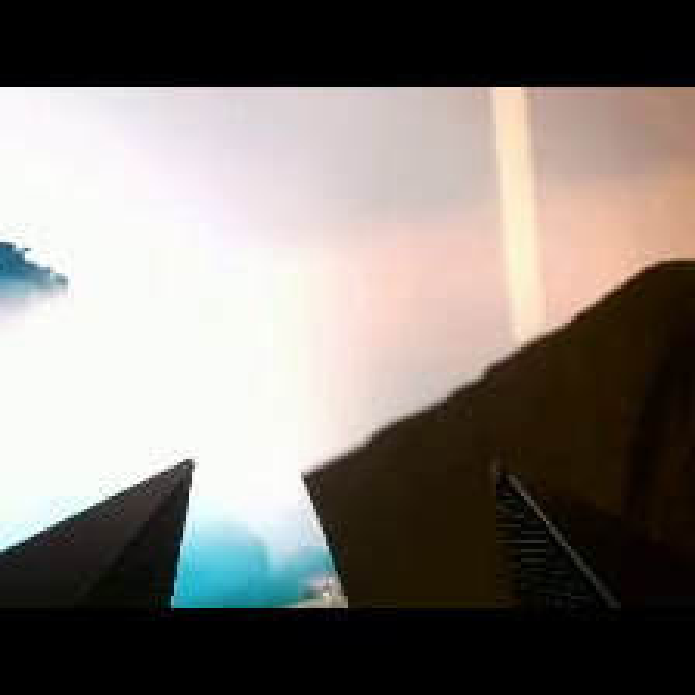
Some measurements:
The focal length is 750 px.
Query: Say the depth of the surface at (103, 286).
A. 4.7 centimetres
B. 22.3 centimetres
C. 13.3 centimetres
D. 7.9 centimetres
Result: B
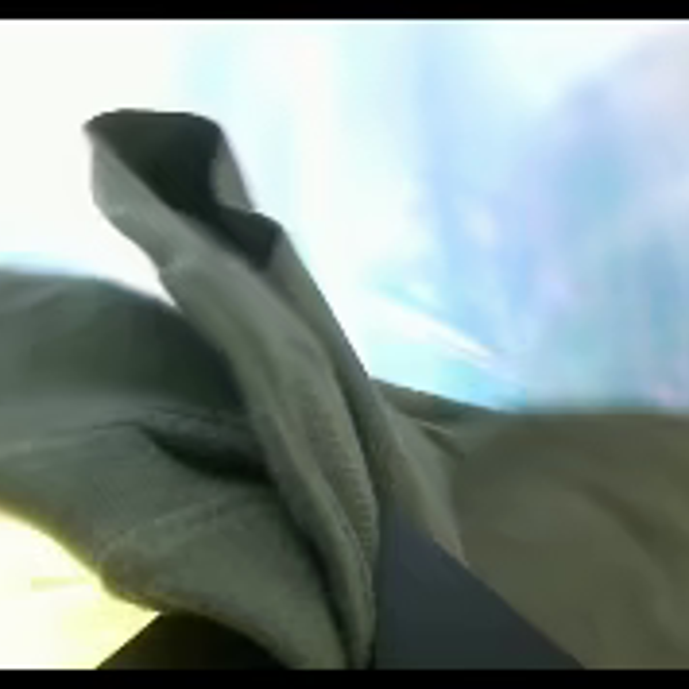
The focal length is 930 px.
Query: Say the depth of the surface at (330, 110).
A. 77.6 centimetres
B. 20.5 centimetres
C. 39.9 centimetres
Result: C
